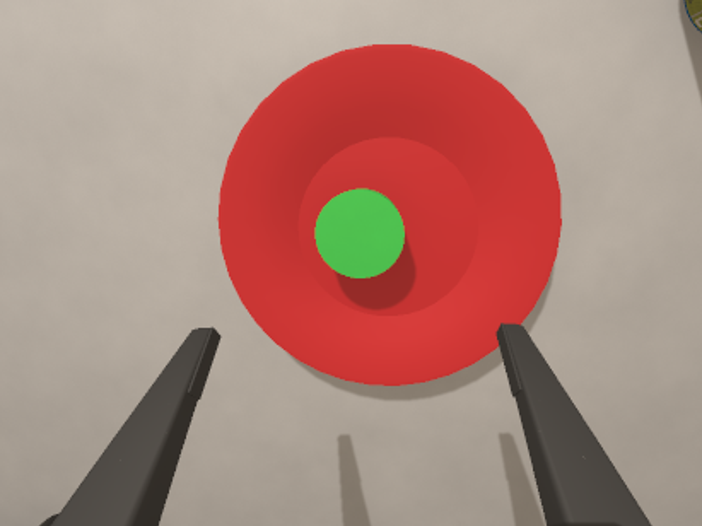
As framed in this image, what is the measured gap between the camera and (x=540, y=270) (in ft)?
0.613

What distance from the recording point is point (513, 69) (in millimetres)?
178

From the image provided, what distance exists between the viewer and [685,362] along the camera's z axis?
0.689 feet

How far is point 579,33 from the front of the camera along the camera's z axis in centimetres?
17.0

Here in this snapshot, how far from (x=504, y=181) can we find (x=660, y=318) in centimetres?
15.3

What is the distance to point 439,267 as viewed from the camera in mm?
208

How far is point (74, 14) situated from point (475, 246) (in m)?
0.274

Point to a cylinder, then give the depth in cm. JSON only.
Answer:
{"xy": [359, 233], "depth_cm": 18.5}

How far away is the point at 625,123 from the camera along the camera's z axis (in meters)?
0.178

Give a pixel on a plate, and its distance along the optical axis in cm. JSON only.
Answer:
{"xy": [443, 192], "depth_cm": 19.6}

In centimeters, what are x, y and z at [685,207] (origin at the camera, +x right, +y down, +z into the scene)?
(21.6, -3.6, 18.5)

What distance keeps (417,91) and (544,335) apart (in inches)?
7.22

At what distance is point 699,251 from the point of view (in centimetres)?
19.1

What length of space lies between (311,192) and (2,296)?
237 mm

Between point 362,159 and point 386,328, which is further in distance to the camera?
point 386,328

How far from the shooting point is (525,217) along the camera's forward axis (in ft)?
0.606

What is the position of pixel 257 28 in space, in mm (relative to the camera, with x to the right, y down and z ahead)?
(-52, -136, 189)
